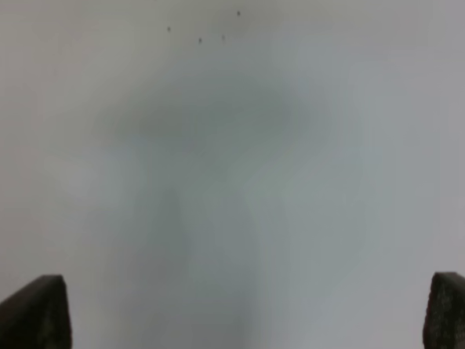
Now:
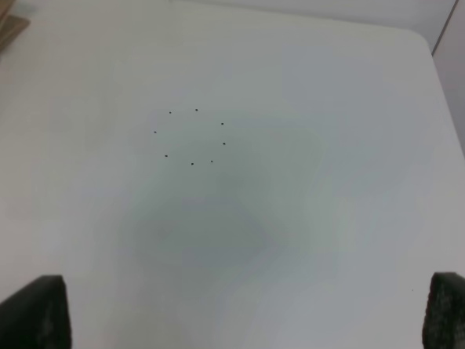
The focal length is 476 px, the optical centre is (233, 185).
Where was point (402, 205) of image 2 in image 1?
[439, 97]
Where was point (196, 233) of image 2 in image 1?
[200, 129]
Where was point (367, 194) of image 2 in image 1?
[399, 82]
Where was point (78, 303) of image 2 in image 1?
[71, 208]
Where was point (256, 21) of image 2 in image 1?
out of view
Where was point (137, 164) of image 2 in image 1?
[131, 42]
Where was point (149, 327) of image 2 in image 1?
[149, 234]
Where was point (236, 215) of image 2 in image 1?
[246, 107]
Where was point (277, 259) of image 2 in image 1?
[290, 160]
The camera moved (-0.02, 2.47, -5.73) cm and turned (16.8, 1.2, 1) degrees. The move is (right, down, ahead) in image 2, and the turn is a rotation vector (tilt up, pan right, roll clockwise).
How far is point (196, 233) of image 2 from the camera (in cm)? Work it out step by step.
Same point in image 1: (200, 129)
Lens distortion: small
Without the rotation = (200, 129) rotated by (-16.8, -1.2, -1) degrees = (190, 270)
Shift in y = 270 - 233 = 37 px
Pixels from centre = 270 - 185 = 85 px
Depth = (focal length × move down - pixels from centre × move ahead) / shift = (476 × 2.47 - 85 × (-5.73)) / 37 = (1175.72 - (-487.05)) / 37 = 1662.77 / 37 = 44.9 cm
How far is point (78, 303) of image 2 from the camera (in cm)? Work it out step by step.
Same point in image 1: (71, 208)
Lens distortion: small
Without the rotation = (71, 208) rotated by (-16.8, -1.2, -1) degrees = (51, 358)
Shift in y = 358 - 303 = 55 px
Pixels from centre = 358 - 185 = 173 px
Depth = (focal length × move down - pixels from centre × move ahead) / shift = (476 × 2.47 - 173 × (-5.73)) / 55 = (1175.72 - (-991.29)) / 55 = 2167.01 / 55 = 39.4 cm
